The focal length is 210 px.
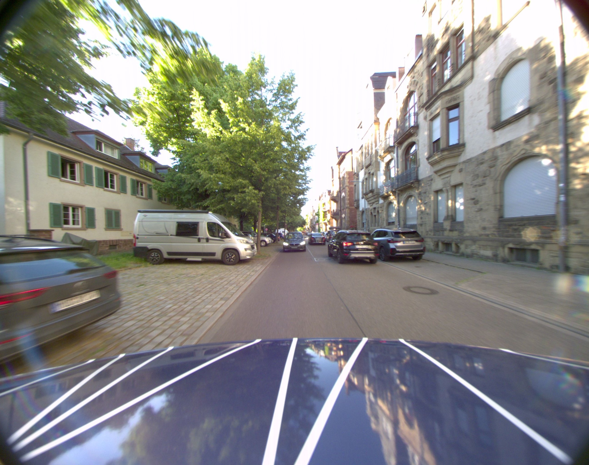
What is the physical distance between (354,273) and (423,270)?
2.94 metres

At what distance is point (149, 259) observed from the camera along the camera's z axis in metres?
9.36

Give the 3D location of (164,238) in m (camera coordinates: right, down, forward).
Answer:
(-5.88, 0.15, 9.29)

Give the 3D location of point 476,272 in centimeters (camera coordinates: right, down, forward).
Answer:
(646, 136, 740)

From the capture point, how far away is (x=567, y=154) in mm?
6098

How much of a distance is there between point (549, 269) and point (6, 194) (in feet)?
72.0

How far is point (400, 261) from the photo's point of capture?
10721mm

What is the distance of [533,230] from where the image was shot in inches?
276

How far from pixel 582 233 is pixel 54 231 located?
72.9 feet

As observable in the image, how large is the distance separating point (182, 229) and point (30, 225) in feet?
25.4

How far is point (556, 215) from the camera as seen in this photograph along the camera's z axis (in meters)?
6.41

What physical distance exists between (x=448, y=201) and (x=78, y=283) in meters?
14.1

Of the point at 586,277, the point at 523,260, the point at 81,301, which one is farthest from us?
the point at 523,260

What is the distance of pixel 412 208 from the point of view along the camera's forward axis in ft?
49.0

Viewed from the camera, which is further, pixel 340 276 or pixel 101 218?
pixel 101 218

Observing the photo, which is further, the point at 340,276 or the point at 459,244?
the point at 459,244

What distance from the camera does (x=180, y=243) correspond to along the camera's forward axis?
9273 millimetres

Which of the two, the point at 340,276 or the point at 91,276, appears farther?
the point at 340,276

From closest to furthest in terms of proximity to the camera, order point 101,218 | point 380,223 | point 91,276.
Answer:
point 91,276, point 101,218, point 380,223

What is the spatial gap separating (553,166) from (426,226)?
6703 mm

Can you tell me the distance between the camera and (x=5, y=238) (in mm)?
8659

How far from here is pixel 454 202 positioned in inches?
426

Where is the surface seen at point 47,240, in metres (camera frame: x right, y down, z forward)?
(-11.89, 0.28, 9.92)
